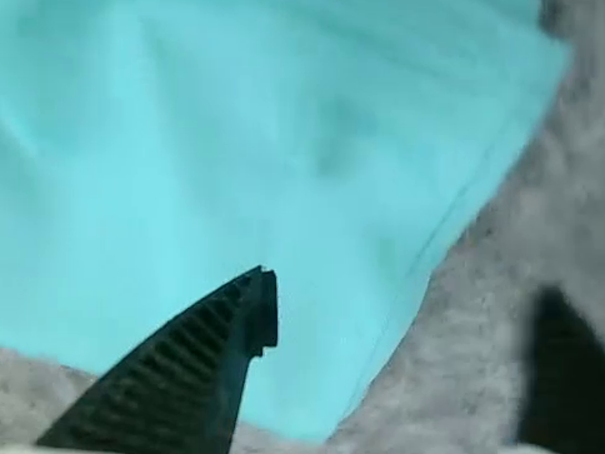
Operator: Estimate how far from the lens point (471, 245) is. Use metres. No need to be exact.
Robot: Approx. 0.18 m
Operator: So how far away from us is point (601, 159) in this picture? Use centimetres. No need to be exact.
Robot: Approx. 16 cm
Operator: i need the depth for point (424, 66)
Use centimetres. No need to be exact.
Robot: Approx. 16 cm
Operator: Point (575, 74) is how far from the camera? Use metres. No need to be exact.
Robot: Approx. 0.15 m
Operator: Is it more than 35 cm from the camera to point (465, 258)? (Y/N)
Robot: N
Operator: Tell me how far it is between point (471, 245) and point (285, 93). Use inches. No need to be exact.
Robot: Approx. 3 in
